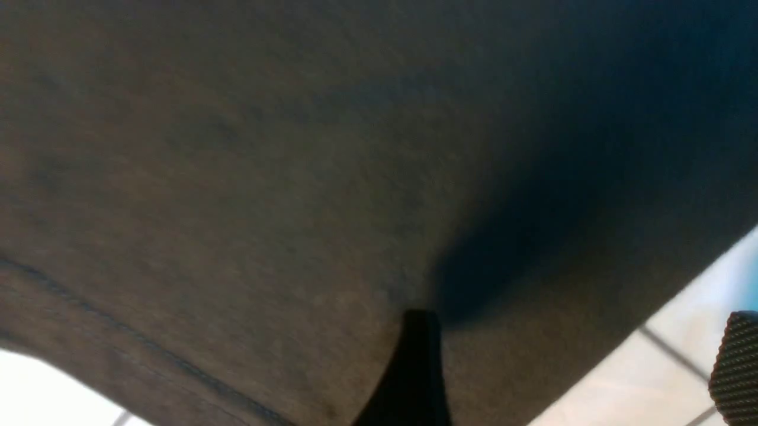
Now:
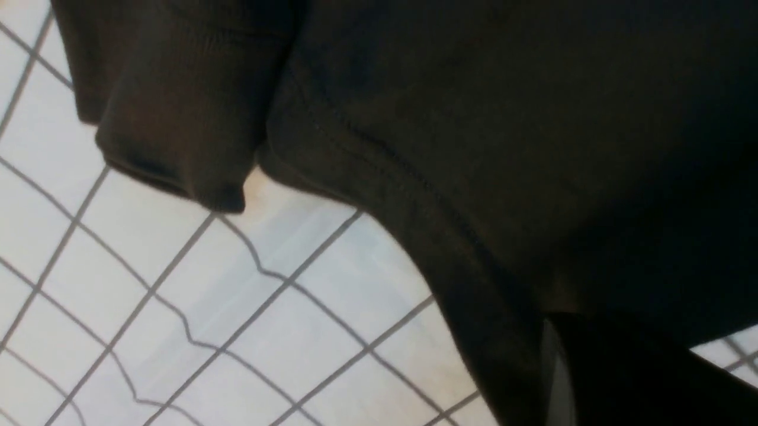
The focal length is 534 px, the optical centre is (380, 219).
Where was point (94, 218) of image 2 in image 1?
out of view
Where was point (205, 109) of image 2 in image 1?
out of view
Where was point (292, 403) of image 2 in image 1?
out of view
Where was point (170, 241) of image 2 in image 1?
out of view
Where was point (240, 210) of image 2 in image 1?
out of view
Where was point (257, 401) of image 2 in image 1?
out of view
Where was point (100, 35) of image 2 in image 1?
out of view
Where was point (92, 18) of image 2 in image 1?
out of view
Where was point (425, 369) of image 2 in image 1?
out of view
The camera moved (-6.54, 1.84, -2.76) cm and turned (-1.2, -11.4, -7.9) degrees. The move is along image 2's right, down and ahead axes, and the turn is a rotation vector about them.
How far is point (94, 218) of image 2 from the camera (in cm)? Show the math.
Match in image 1: out of view, so can't triangulate
Depth ≈ 20.8 cm
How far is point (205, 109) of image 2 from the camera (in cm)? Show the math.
Match in image 1: out of view, so can't triangulate
Depth ≈ 15.4 cm
